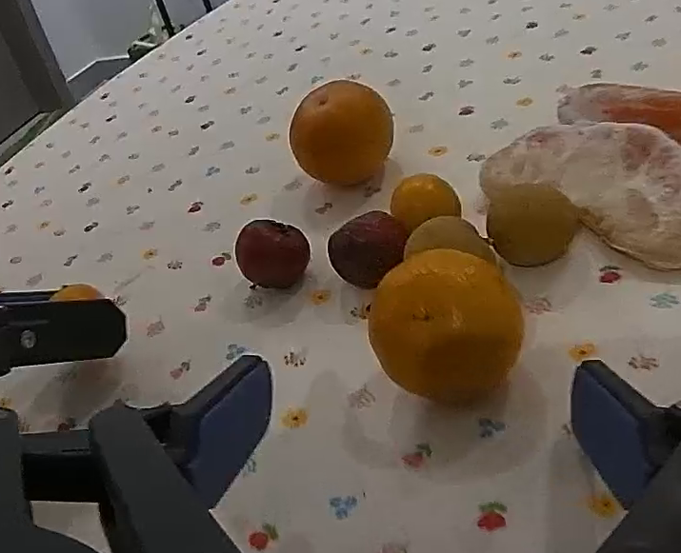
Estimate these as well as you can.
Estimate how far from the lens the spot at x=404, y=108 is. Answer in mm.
I'd say 321mm.

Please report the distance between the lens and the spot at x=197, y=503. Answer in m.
About 0.07m from the camera.

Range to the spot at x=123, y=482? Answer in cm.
Roughly 8cm from the viewpoint.

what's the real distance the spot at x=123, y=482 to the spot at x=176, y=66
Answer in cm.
My estimate is 43cm.

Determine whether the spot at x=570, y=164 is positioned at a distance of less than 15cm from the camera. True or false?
false

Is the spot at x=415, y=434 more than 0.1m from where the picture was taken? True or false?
true

